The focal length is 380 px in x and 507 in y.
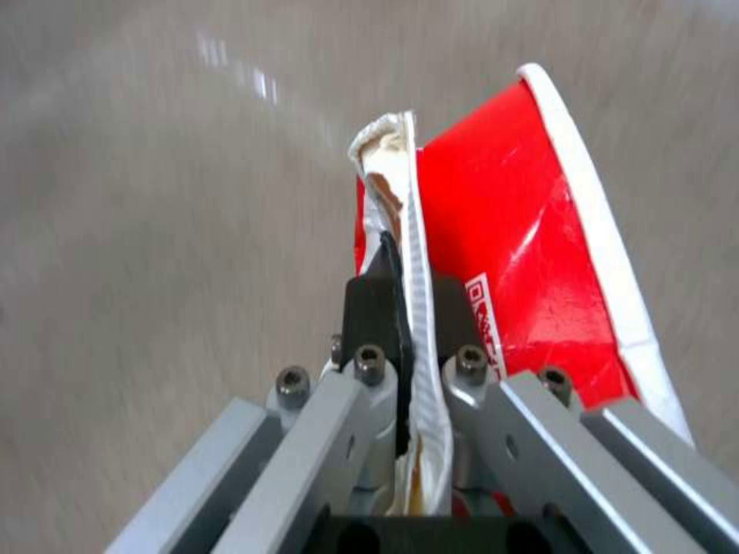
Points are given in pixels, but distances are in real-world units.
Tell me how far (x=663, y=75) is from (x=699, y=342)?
9.60 inches

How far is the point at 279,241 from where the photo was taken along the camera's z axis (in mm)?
334

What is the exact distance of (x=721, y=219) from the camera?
0.320m

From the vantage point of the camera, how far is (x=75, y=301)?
31.9 centimetres

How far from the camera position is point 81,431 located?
0.893ft

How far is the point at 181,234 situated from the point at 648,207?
1.374 ft

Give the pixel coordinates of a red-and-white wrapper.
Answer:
(531,231)

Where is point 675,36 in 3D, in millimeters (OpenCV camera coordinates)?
(348, -206, 425)

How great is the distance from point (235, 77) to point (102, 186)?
0.542 feet

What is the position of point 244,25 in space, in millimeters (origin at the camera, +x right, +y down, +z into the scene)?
(-160, -241, 478)

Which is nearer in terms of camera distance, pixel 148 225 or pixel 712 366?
pixel 712 366

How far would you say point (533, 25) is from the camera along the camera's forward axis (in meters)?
0.448

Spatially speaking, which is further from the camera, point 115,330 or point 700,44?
point 700,44

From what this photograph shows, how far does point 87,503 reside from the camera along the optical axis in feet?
0.825

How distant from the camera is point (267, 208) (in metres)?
0.351

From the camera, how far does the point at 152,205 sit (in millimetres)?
360

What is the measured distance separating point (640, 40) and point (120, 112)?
594 millimetres

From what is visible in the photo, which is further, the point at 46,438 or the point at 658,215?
the point at 658,215
